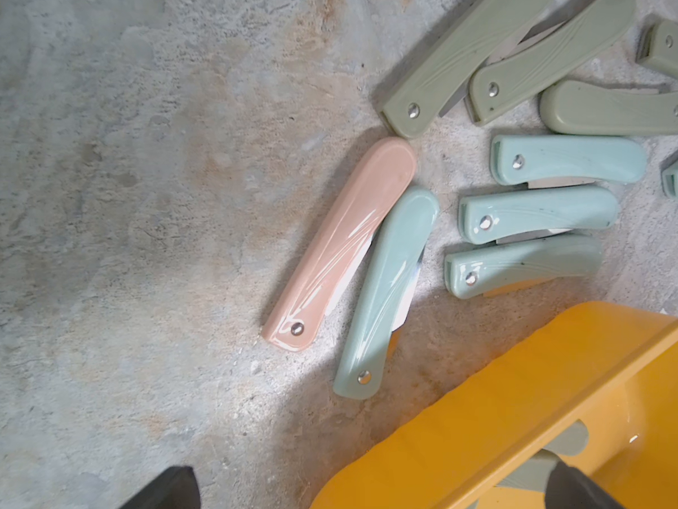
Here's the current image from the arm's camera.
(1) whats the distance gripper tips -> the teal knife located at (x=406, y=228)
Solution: 0.097 meters
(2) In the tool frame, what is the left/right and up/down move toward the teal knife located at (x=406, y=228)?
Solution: right by 0.013 meters, up by 0.026 meters
